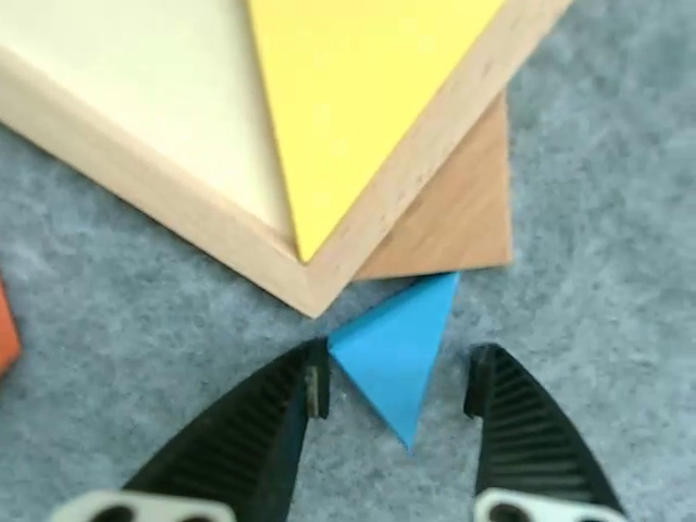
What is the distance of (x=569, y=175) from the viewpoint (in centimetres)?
10.4

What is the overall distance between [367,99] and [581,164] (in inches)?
1.88

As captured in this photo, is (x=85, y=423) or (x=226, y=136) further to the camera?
(x=85, y=423)

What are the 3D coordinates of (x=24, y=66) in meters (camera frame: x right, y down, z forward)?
(-0.062, -0.036, 0.090)

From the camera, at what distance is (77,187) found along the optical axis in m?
0.105

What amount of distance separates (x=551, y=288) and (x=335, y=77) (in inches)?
2.64

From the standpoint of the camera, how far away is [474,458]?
5.17 inches

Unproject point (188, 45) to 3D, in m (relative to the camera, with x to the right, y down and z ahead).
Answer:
(-0.032, -0.041, 0.093)

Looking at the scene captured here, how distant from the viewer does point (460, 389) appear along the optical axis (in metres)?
0.123

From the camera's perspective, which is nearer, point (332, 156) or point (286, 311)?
point (332, 156)

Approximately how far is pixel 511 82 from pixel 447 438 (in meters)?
0.088

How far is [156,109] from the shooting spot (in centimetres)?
9.7

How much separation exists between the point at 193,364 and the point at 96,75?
0.067m

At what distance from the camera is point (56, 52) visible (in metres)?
0.093

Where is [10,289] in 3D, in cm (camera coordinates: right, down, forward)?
(-8.1, 0.6, 11.4)

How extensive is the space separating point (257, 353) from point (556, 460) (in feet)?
0.229

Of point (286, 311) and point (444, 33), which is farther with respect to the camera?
point (286, 311)

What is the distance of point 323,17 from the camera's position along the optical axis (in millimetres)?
84

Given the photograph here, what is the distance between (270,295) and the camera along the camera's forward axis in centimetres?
11.4

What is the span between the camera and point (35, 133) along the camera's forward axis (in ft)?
0.304

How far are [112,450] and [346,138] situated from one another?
0.104m
